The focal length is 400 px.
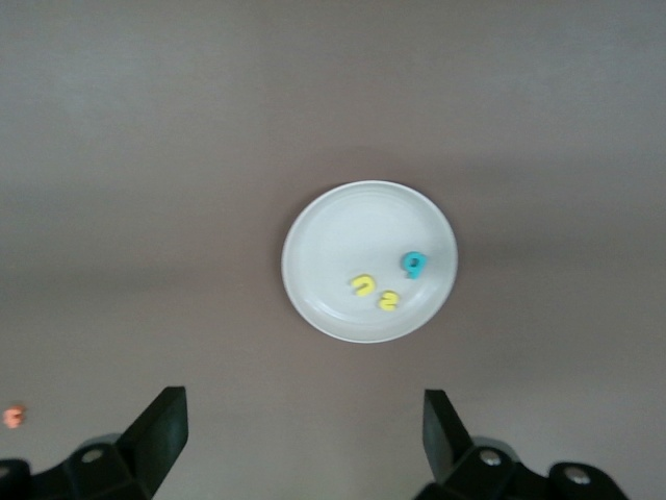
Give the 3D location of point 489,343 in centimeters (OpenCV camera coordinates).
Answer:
(20.2, 12.0, 52.7)

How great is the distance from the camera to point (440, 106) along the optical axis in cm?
43.0

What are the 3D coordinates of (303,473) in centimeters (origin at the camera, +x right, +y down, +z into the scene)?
(-4.8, 32.7, 58.9)

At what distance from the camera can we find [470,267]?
0.49m

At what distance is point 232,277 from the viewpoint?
0.48 metres

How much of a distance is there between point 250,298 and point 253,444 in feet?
0.75

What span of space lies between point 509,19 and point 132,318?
543 millimetres

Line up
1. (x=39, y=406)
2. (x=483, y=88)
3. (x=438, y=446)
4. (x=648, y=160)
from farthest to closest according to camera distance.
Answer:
(x=39, y=406), (x=648, y=160), (x=483, y=88), (x=438, y=446)

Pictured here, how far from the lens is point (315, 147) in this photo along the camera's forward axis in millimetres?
439

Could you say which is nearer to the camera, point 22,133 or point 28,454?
point 22,133

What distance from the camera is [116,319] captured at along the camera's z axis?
49.8 cm

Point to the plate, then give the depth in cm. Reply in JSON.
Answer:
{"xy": [333, 224], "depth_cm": 46.4}

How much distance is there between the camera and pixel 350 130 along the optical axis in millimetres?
435

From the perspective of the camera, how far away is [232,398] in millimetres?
542

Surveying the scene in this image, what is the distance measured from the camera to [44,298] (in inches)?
19.14

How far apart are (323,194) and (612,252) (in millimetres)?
362

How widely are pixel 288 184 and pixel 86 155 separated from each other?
8.69 inches

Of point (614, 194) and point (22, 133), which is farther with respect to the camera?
point (614, 194)
